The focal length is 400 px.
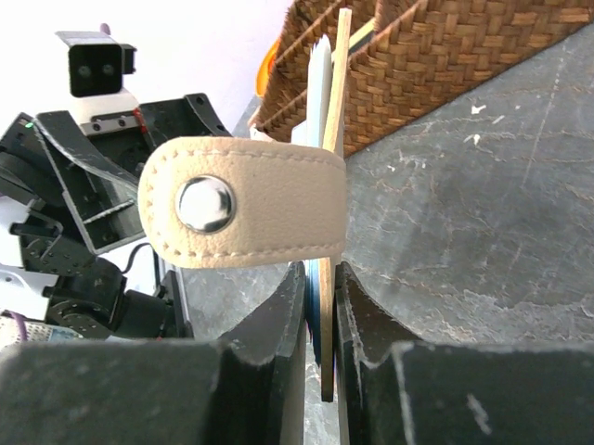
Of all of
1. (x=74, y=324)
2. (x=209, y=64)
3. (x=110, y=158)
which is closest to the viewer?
(x=110, y=158)

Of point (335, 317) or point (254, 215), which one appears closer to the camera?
point (254, 215)

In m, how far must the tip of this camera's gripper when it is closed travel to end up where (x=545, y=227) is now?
0.127

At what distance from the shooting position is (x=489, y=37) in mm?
239

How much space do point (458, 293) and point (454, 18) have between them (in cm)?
16.4

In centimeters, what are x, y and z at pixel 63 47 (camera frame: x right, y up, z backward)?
(-16.5, 12.4, -29.6)

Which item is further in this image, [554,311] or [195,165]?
[554,311]

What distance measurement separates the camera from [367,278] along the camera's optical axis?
0.941ft

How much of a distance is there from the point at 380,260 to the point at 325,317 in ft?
0.612

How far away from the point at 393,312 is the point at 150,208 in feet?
0.692

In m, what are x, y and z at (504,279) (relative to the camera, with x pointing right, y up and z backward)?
(0.109, -0.030, -0.202)

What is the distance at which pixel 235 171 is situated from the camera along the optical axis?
7.5 centimetres

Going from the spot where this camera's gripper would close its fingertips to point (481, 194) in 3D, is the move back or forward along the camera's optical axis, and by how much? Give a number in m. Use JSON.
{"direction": "forward", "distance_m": 0.087}

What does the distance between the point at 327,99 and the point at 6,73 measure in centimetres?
74.5

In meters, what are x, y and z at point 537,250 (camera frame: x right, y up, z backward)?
(0.122, -0.014, -0.194)

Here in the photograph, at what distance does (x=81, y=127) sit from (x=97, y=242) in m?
0.091

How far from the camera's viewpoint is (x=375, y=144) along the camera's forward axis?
0.347 metres

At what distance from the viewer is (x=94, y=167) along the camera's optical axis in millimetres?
266

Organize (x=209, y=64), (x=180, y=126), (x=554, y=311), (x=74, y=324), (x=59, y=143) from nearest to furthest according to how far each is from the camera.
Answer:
(x=554, y=311)
(x=59, y=143)
(x=180, y=126)
(x=74, y=324)
(x=209, y=64)

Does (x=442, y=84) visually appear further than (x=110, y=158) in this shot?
No

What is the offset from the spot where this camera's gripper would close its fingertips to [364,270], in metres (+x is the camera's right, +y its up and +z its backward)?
(0.041, -0.018, -0.144)

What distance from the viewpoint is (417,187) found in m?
0.283

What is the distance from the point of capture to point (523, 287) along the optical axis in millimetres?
192

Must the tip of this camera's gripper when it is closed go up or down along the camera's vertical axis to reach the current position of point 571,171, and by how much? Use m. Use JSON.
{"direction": "up", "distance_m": 0.043}

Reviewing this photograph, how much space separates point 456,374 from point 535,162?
0.224 meters

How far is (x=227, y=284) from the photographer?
472 millimetres

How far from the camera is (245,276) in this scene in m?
0.443
